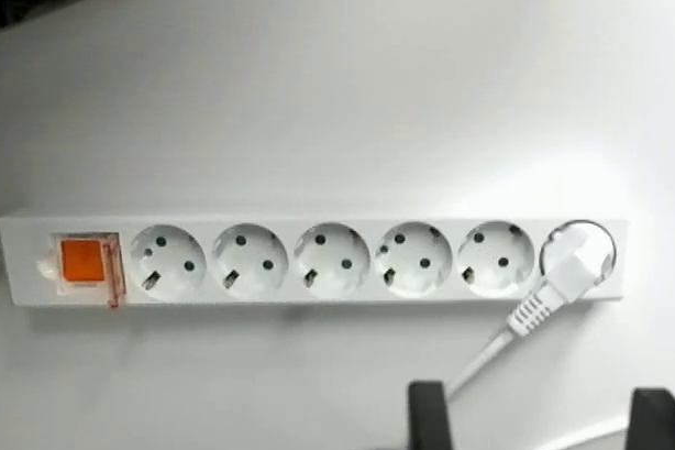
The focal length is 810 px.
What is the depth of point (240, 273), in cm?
43.9
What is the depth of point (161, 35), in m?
0.419
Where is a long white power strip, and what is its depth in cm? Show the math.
Pixel: (86, 261)
Edge pixels: (4, 259), (541, 259)
Size in the image = 541 - 4 = 537 px
Real size ~ 28.2 cm
Depth = focal length * real size / size in the image = 810 * 28.2 / 537 = 42.5 cm
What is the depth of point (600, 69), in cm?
43.2
